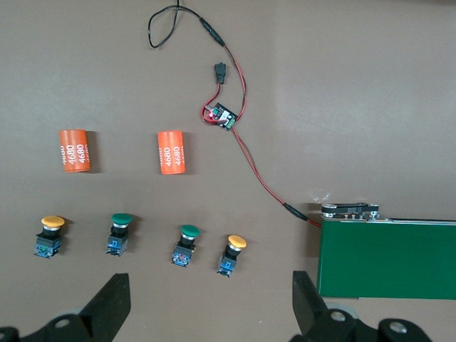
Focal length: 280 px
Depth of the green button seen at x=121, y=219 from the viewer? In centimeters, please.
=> 54.3
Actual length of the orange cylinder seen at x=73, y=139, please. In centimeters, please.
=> 7.9
